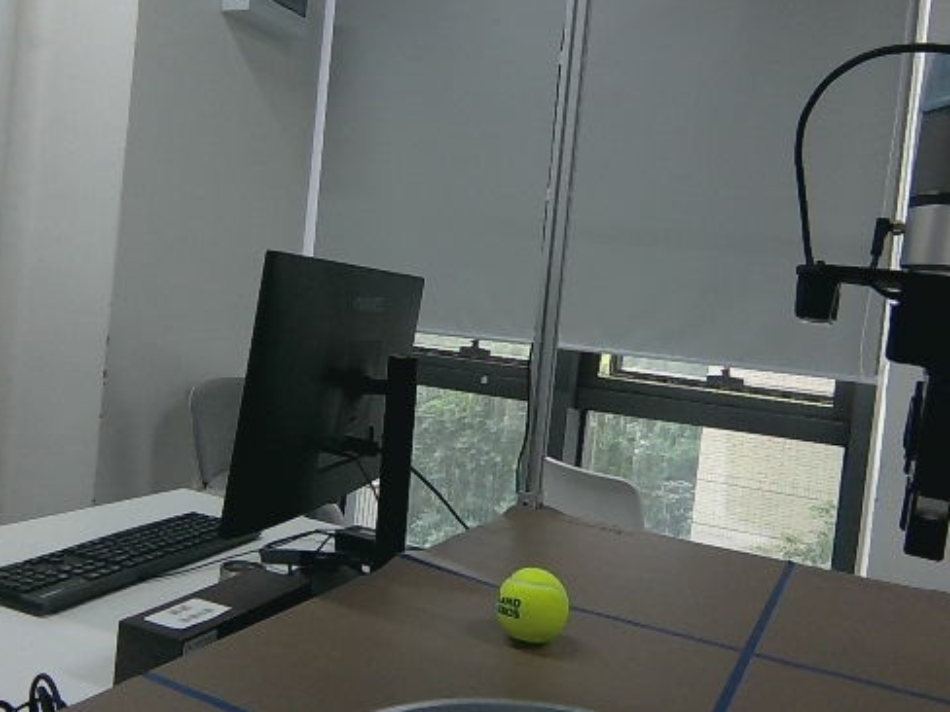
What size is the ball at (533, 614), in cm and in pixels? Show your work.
Physical size ≈ 6.7 cm
Edge pixels: (533, 569), (533, 642)
Size in the image = 642 - 569 = 73 px
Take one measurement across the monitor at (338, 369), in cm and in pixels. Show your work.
Physical size ≈ 31.1 cm
Edge pixels: (316, 507), (355, 267)
Size in the image = √((355 - 316)² + (507 - 267)²) = 243 px
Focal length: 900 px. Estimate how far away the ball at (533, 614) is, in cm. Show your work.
Distance from the camera = focal length × physical size / size in the image = 900 × 6.7 / 73 = 82.6 cm
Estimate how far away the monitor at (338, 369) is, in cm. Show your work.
Distance from the camera = focal length × physical size / size in the image = 900 × 31.1 / 243 = 115.2 cm
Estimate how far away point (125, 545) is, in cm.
126.2
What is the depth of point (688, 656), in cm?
85.4
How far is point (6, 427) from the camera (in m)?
2.348
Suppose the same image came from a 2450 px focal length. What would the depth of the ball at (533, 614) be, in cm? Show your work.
Distance from the camera = focal length × physical size / size in the image = 2450 × 6.7 / 73 = 224.9 cm
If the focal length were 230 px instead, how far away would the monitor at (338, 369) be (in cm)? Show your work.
Distance from the camera = focal length × physical size / size in the image = 230 × 31.1 / 243 = 29.4 cm
